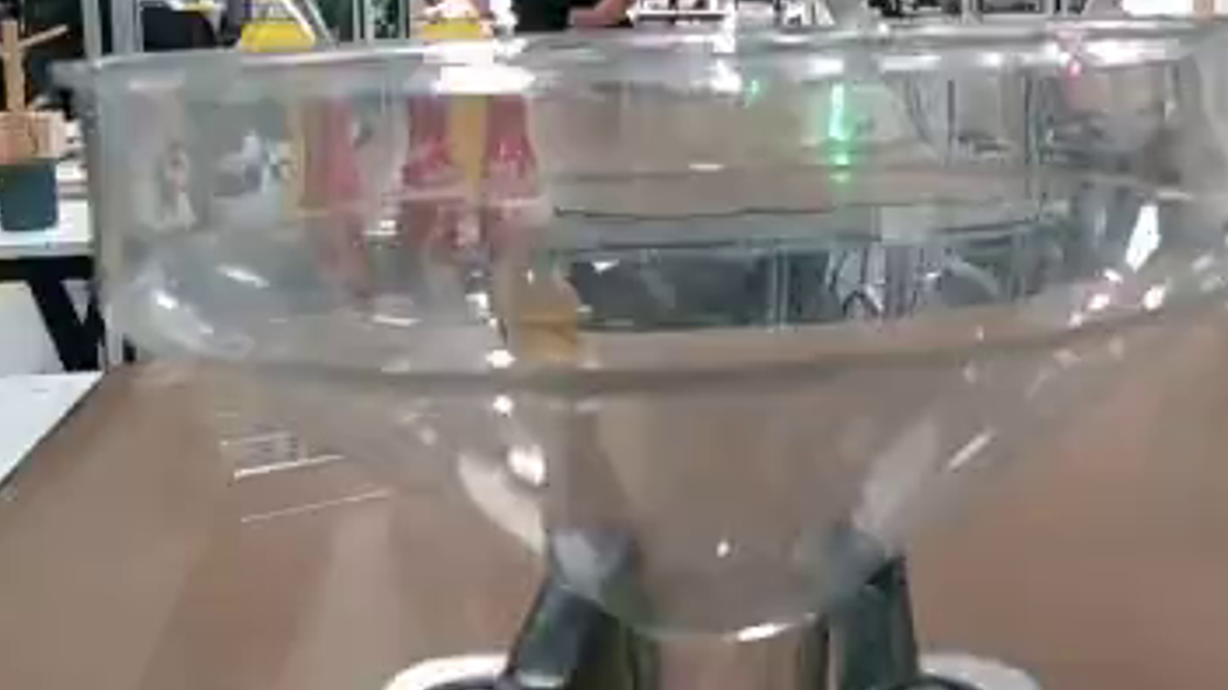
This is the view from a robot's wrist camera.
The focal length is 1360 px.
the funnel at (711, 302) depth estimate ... 3.9 inches.
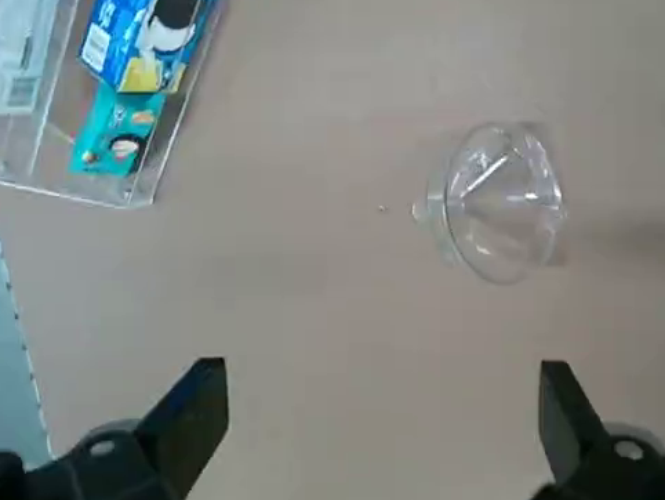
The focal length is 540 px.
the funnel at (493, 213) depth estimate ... 16.9 inches.
